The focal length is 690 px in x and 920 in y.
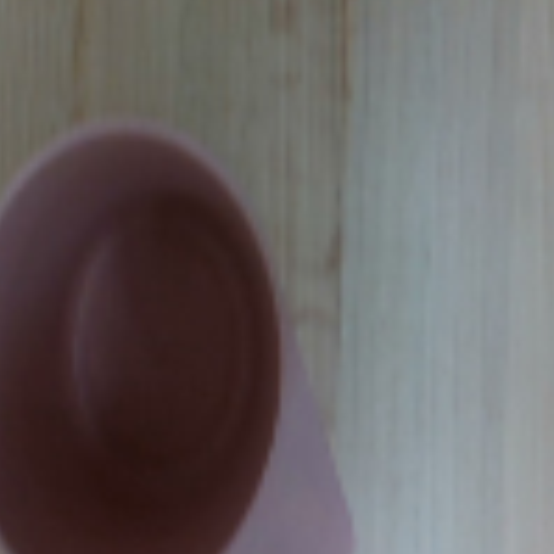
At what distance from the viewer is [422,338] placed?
0.850ft

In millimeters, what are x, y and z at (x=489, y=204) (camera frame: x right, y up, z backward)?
(80, 20, -258)

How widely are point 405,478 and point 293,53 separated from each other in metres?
0.13

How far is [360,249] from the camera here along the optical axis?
0.26 metres

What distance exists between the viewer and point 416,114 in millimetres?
258

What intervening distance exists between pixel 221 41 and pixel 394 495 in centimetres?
14.2

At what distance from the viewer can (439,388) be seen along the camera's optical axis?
25.9 cm

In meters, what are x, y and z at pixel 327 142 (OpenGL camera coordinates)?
(0.019, 0.038, -0.258)

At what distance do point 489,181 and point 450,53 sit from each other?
0.128 ft

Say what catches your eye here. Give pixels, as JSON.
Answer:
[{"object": "pink cup", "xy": [125, 366]}]

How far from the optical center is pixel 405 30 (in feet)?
0.84

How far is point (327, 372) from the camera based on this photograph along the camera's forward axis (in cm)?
26.0

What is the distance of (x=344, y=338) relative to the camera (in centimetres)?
25.9

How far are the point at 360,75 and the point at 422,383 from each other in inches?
3.52

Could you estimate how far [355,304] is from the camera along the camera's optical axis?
25.9cm
